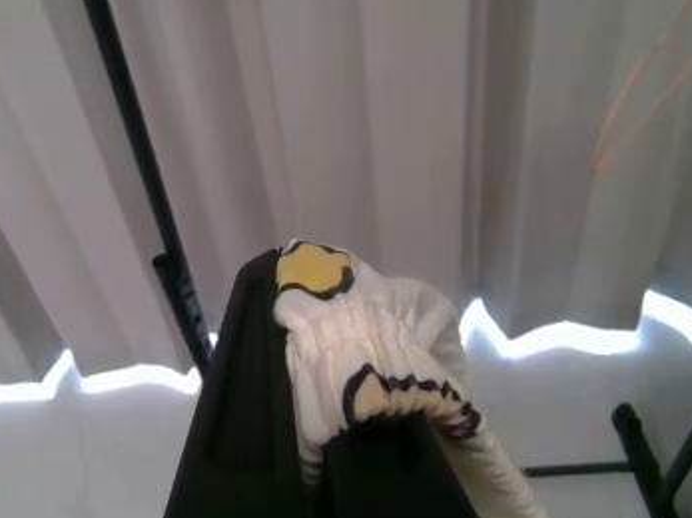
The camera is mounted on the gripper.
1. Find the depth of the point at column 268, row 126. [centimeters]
114.4 centimeters
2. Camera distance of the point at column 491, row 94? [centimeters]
115.3 centimeters
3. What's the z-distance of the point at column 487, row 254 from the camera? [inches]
55.1 inches
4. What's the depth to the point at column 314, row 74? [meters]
1.076 meters
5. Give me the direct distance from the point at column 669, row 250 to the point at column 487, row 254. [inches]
13.5 inches
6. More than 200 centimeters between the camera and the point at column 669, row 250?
No
